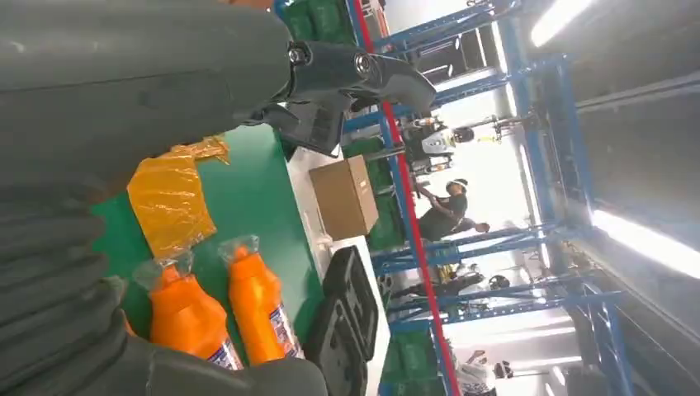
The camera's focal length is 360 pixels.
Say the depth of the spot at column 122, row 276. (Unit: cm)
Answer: 37.2 centimetres or so.
